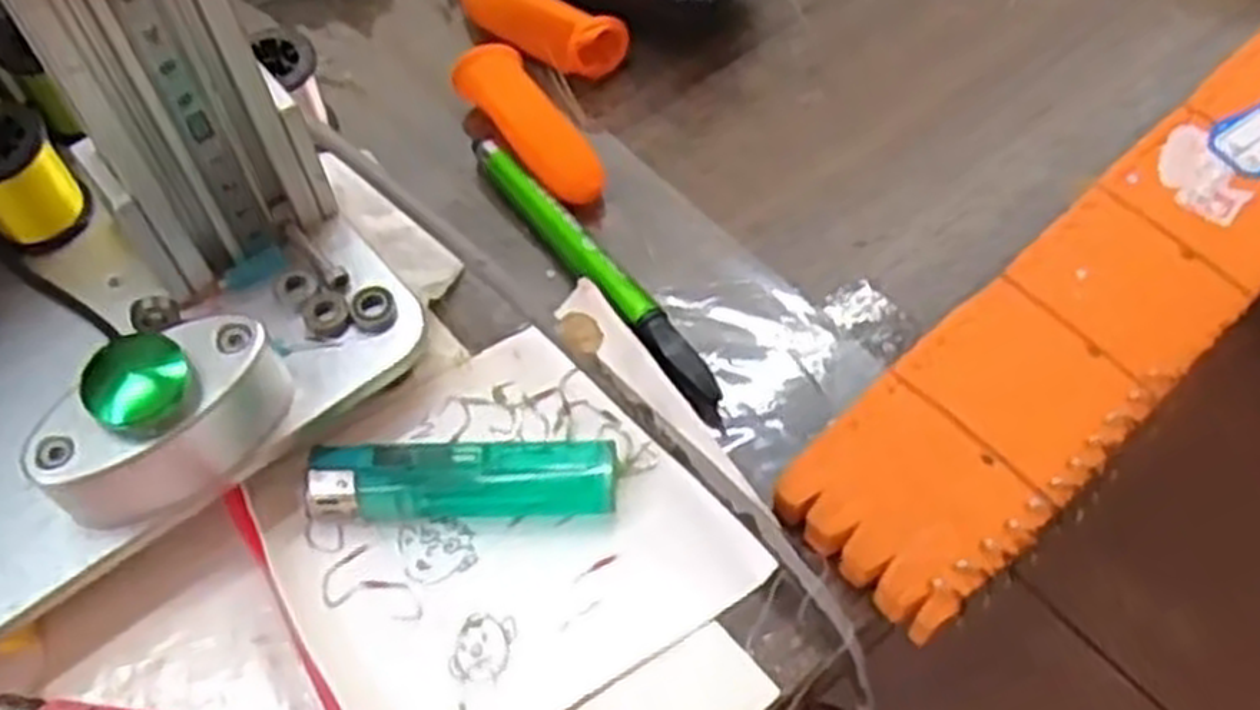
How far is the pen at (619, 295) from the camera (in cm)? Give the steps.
Edge pixels: (479, 139), (720, 404)
Physical size across the line of sight ≈ 10.1 cm
Size in pixels = √((720 − 479)² + (404 − 139)²) = 358 px
Focal length ≈ 1140 px
Depth = focal length × physical size ÷ size in pixels = 1140 × 10.1 ÷ 358 = 32.2 cm
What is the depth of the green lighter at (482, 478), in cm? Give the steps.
Edge pixels: (305, 482), (617, 476)
Physical size across the line of sight ≈ 7.9 cm
Size in pixels = √((617 − 305)² + (482 − 476)²) = 312 px
Depth = focal length × physical size ÷ size in pixels = 1140 × 7.9 ÷ 312 = 28.9 cm
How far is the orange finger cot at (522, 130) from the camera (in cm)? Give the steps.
Edge pixels: (467, 50), (601, 196)
Physical size across the line of sight ≈ 6.0 cm
Size in pixels = √((601 − 467)² + (196 − 50)²) = 198 px
Depth = focal length × physical size ÷ size in pixels = 1140 × 6.0 ÷ 198 = 34.5 cm
